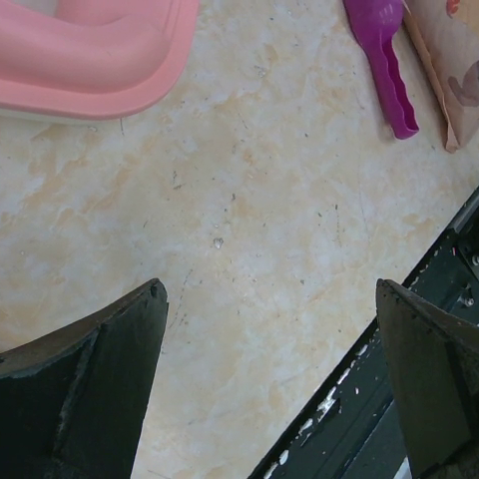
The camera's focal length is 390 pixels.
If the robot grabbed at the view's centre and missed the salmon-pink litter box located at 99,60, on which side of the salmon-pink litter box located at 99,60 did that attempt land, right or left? right
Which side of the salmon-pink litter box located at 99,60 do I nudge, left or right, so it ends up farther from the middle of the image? right
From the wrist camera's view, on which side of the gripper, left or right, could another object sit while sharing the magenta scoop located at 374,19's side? right
